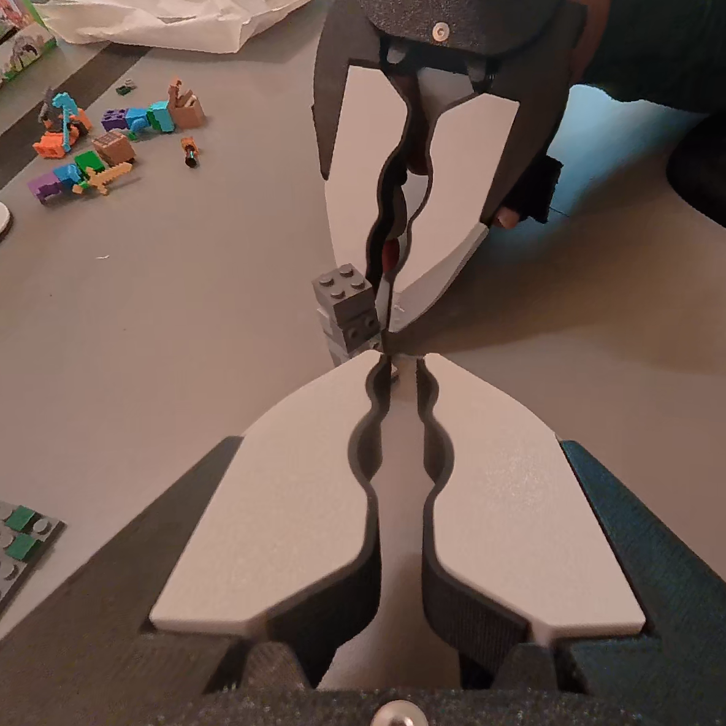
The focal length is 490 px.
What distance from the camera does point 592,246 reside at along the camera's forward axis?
0.237m

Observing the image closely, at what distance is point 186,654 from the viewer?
0.059 meters

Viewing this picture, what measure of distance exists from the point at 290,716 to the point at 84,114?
0.436 metres

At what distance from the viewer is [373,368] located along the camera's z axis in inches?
4.59

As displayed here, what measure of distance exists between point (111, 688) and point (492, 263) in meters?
0.222

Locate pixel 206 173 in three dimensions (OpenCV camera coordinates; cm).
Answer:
(-9.3, -11.6, 32.6)

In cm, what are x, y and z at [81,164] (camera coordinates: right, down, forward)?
(-16.7, -11.9, 32.6)

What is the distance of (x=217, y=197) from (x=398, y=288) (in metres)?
0.168

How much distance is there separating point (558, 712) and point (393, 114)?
186 millimetres

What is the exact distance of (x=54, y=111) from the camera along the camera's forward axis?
368 mm

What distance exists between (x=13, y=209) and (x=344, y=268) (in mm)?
259

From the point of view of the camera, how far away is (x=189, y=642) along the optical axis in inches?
2.39

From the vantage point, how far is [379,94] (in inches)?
7.31

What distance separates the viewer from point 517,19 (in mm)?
163

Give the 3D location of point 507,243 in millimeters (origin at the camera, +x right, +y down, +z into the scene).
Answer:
(75, -60, 247)

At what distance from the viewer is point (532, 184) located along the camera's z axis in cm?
19.1

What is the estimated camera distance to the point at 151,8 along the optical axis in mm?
462

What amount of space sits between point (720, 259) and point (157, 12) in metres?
0.483
